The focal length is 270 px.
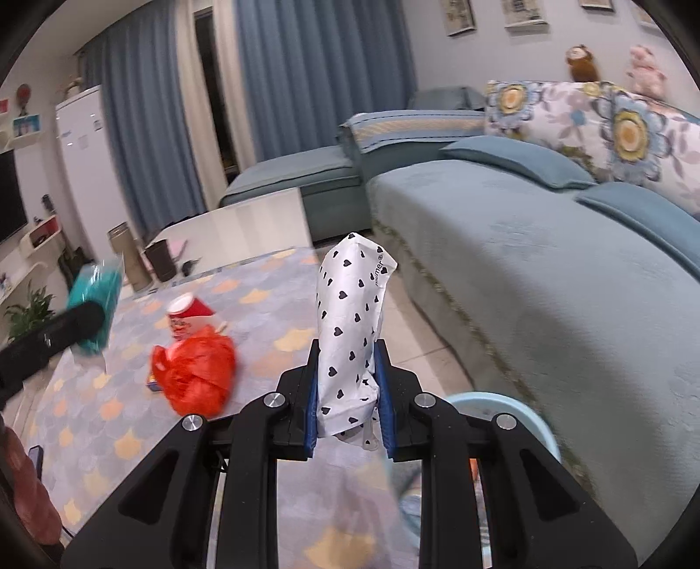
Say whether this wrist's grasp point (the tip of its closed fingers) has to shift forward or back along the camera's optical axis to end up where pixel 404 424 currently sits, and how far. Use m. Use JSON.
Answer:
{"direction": "back", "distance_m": 0.061}

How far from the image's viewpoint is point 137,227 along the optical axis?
1791mm

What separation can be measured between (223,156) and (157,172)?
64.0 cm

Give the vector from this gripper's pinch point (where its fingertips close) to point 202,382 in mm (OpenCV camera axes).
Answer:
(-165, 72, 124)

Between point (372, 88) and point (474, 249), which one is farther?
point (372, 88)

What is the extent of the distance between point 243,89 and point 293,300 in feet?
7.215

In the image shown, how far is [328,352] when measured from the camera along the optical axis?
0.096 metres

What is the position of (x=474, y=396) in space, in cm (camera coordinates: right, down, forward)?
(20.2, 18.1, 37.7)

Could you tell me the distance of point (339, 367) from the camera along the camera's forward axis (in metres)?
0.094

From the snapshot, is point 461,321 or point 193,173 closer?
point 461,321

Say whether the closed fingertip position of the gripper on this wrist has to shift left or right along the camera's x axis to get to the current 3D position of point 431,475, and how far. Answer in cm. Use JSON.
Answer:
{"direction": "right", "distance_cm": 1.7}

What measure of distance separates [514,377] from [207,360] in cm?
51.8

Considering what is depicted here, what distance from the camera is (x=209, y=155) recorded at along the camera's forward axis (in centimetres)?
187.6

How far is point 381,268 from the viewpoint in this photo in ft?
0.420

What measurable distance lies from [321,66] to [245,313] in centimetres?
224.1

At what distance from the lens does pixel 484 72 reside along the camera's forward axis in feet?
3.645

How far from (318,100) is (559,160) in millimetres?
1935

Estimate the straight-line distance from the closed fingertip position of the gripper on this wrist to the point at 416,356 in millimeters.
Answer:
703

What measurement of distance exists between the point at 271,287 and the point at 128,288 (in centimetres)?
51.7

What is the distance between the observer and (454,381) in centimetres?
67.3

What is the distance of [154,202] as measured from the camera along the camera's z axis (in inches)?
74.45

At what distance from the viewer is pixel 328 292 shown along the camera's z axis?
0.111 meters

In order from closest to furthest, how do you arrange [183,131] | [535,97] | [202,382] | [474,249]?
[202,382] < [474,249] < [535,97] < [183,131]

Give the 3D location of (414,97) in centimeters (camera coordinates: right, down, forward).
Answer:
(54.8, -157.4, 182.7)

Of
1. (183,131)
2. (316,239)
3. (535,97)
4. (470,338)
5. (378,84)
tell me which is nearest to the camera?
(470,338)

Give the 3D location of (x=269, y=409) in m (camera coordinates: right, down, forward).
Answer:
(-0.024, 0.038, 0.073)

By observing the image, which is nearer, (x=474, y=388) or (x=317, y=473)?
(x=317, y=473)
